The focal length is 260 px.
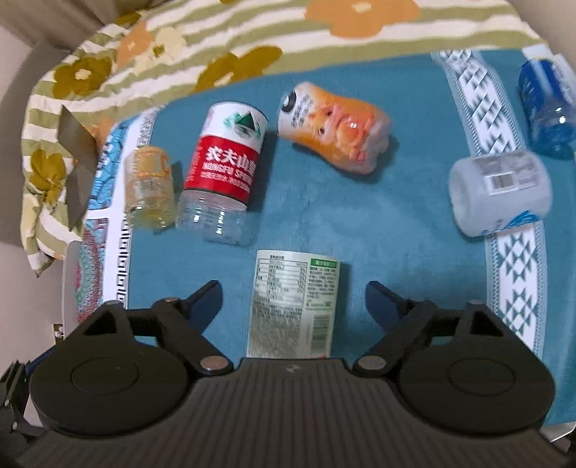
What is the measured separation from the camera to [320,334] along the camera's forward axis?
164 millimetres

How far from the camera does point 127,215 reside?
237 mm

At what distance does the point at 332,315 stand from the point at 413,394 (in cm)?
13.3

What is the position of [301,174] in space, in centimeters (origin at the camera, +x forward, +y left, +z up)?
(24.8, -0.9, 4.4)

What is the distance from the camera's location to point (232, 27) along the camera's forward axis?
618 millimetres

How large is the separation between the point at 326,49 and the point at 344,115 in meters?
0.437

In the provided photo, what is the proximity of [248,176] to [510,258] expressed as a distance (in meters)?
0.243

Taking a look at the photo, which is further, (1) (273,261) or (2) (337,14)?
(2) (337,14)

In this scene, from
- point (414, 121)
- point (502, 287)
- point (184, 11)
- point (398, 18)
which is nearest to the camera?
point (502, 287)

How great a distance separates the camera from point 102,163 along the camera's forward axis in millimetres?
360

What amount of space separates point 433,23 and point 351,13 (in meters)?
0.203

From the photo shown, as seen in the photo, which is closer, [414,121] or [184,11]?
[414,121]

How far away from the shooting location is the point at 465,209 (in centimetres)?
16.5

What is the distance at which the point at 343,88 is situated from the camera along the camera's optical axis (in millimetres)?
257

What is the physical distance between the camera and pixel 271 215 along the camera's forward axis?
0.816 ft

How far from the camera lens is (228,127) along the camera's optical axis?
0.710 ft

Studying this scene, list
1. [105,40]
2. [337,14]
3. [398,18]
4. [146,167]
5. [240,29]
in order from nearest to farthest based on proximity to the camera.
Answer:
[146,167]
[398,18]
[337,14]
[240,29]
[105,40]

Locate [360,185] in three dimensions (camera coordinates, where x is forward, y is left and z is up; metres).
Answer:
(0.229, -0.060, 0.031)

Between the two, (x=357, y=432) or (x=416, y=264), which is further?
(x=416, y=264)

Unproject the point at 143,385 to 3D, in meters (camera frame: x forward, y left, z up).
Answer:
(0.043, 0.032, -0.035)

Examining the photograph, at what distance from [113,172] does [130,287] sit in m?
0.183

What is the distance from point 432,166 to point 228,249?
0.206 m

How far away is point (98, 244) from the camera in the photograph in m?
0.322
